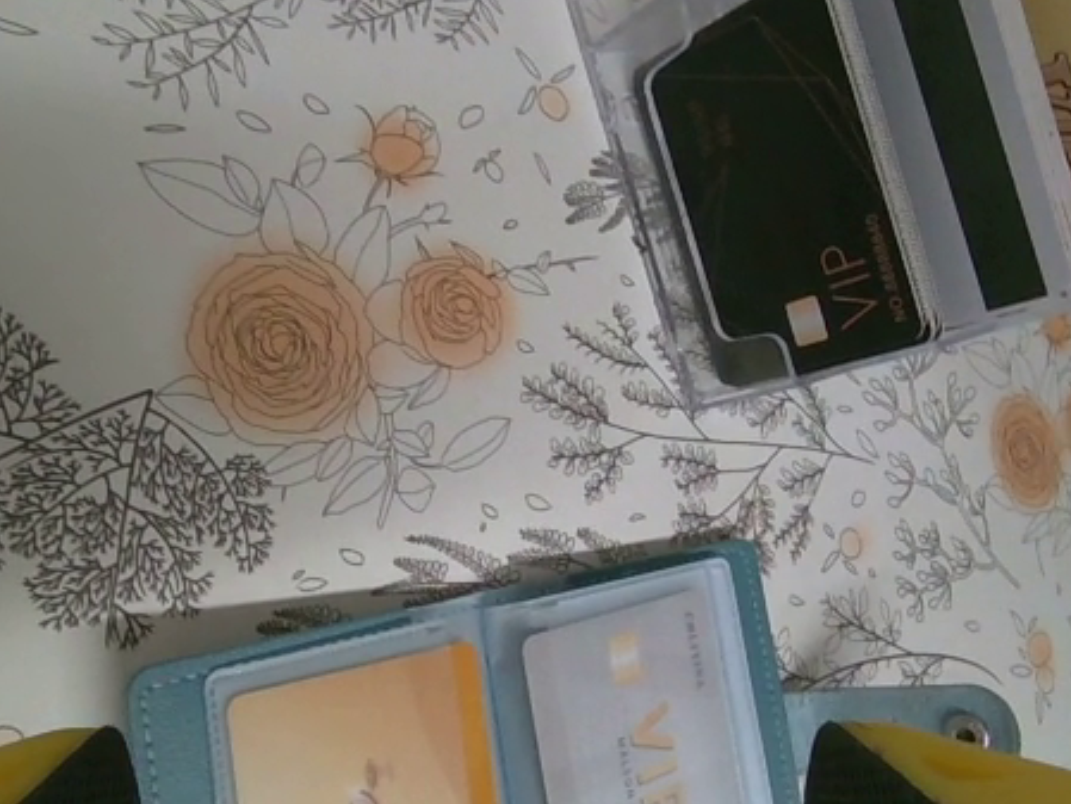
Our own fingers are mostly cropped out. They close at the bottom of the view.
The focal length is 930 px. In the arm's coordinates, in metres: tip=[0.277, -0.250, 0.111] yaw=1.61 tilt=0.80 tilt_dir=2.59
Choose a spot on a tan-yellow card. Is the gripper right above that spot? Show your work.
Tan-yellow card: at (361, 767)
Spot straight below the gripper: (236, 702)
Error right in the picture: about 0.025 m
Error up in the picture: about -0.014 m
Picture right, in the arm's axes = (cos(yaw), sin(yaw)) = (cos(1.61), sin(1.61)) = (-0.039, 0.999)
Picture up, in the arm's axes = (-sin(yaw), cos(yaw)) = (-0.999, -0.039)
Move = error right * picture right + error up * picture up = 0.025 * (-0.039, 0.999) + (-0.014) * (-0.999, -0.039) = (0.013, 0.026) m
Goal = tip + move = (0.277, -0.250) + (0.013, 0.026) = (0.290, -0.224) m
Length of the move = sqrt(0.013^2 + 0.026^2) = 0.029 m
Lined up (within 0.02 m)? 0.029 >= 0.02, so no
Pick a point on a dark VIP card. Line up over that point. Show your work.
Dark VIP card: at (754, 106)
Spot straight below the gripper: (236, 702)
Error right in the picture: about 0.117 m
Error up in the picture: about 0.134 m
Picture right, in the arm's axes = (cos(yaw), sin(yaw)) = (cos(1.61), sin(1.61)) = (-0.039, 0.999)
Picture up, in the arm's axes = (-sin(yaw), cos(yaw)) = (-0.999, -0.039)
Move = error right * picture right + error up * picture up = 0.117 * (-0.039, 0.999) + 0.134 * (-0.999, -0.039) = (-0.138, 0.112) m
Goal = tip + move = (0.277, -0.250) + (-0.138, 0.112) = (0.139, -0.138) m
Length of the move = sqrt((-0.138)^2 + 0.112^2) = 0.178 m
Lined up to begin with (within 0.02 m)? 0.178 >= 0.02, so no
